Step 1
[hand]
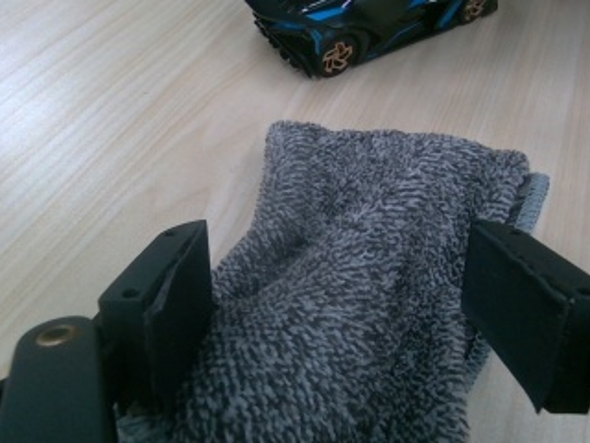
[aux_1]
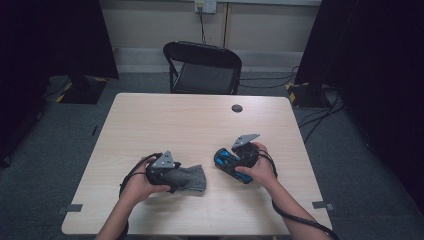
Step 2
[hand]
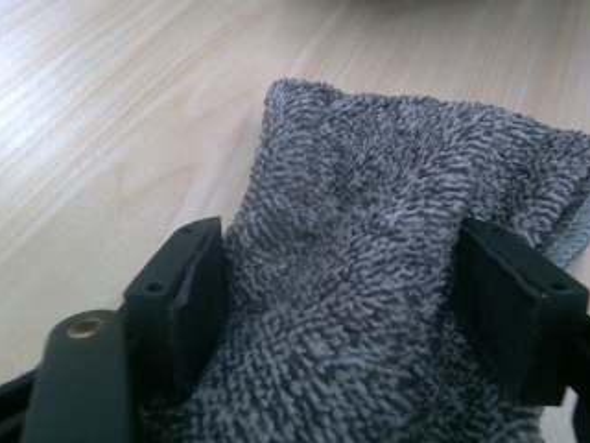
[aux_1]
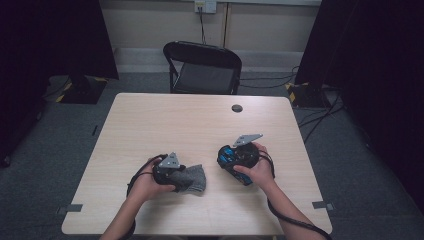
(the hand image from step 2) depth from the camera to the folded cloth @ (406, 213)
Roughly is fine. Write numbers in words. Nine centimetres.
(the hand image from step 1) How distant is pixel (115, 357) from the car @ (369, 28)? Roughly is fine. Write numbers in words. Nineteen centimetres.
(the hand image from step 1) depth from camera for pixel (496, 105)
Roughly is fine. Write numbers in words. Nineteen centimetres.
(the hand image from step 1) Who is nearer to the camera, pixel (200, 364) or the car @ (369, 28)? Pixel (200, 364).
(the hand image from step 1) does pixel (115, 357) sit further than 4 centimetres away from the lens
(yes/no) Yes.
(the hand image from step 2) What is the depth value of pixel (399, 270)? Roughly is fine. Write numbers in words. Eight centimetres.
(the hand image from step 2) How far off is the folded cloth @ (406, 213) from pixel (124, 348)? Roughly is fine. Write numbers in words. Six centimetres.
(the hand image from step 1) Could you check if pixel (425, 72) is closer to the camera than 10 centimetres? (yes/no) No.
